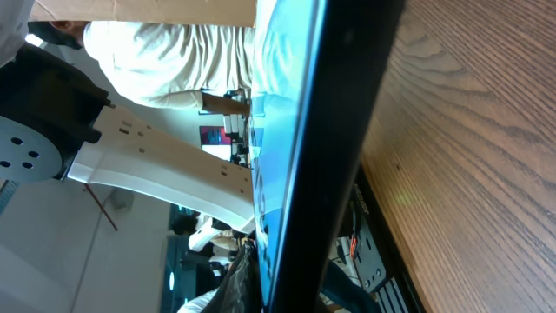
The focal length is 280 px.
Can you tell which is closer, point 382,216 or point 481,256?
point 481,256

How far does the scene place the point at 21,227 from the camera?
9.723ft

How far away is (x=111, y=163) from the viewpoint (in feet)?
0.844

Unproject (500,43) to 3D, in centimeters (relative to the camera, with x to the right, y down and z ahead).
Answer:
(15.9, -8.0, 19.7)

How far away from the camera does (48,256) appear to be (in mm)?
3155

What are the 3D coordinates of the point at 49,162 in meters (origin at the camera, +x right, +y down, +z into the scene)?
(-0.182, 0.005, 0.224)

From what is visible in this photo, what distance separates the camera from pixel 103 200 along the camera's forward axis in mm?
4241

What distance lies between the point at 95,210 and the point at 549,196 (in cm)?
485.6

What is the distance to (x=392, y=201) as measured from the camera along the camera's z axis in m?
0.346

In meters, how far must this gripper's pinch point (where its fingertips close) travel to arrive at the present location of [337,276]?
0.025

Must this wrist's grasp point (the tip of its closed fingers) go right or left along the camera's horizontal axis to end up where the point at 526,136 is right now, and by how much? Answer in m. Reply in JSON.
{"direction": "right", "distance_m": 0.165}

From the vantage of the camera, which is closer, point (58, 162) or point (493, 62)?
point (493, 62)

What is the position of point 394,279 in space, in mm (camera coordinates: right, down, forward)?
(135, 141, 317)

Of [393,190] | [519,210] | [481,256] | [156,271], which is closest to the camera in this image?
[519,210]

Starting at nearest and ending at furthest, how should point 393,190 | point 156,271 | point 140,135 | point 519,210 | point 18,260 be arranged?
point 519,210
point 140,135
point 393,190
point 18,260
point 156,271

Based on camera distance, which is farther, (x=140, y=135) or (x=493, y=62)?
(x=140, y=135)

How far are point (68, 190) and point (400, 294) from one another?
14.717 feet

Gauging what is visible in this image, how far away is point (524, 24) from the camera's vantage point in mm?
181

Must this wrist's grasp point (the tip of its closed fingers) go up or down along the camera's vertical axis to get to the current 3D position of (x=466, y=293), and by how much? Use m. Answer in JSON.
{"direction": "down", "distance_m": 0.083}

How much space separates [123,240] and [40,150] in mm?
4537

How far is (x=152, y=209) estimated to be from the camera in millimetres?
4482

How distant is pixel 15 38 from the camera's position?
0.666 ft

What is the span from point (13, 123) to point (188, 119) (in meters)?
3.717

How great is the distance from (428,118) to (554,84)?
0.359 feet

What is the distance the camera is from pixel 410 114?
0.302 metres

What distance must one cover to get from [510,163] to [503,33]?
0.297 feet

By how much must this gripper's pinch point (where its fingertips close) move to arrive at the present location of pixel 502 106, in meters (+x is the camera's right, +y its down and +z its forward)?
(0.162, -0.070, 0.103)
